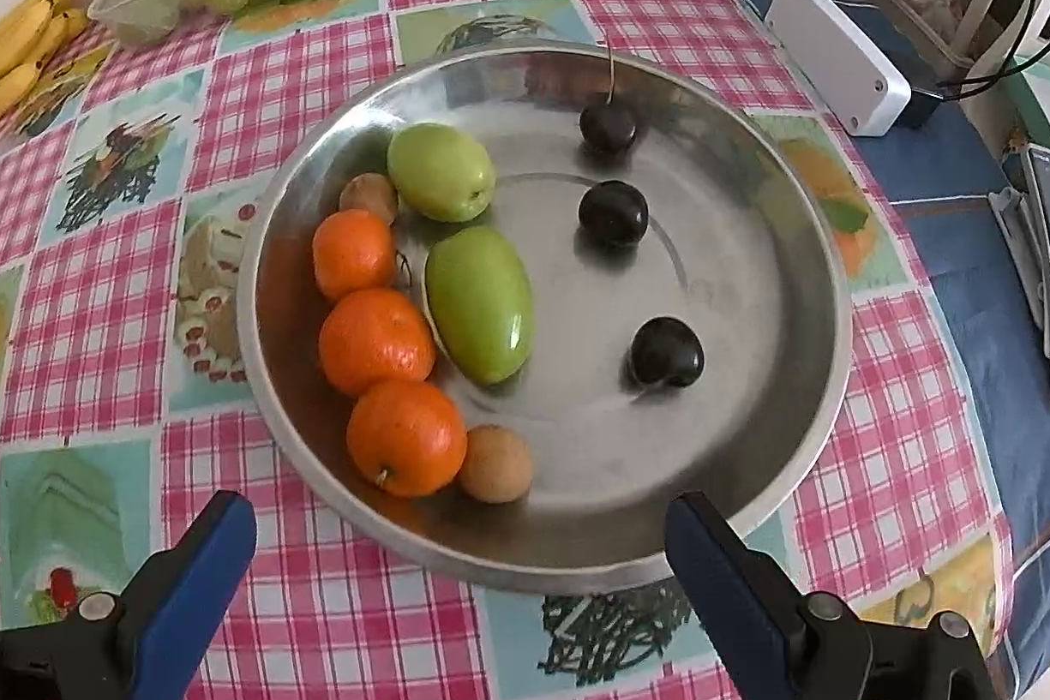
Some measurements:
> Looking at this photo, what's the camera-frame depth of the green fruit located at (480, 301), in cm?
I'd say 16.8 cm.
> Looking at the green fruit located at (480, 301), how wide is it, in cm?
Maybe 3.4 cm.
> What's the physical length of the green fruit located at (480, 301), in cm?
That's around 5.1 cm.
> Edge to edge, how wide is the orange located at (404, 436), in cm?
It measures about 3.6 cm.
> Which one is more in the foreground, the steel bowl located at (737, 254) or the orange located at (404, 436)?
The orange is in front.
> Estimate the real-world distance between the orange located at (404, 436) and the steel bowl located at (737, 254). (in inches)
approx 6.2 in
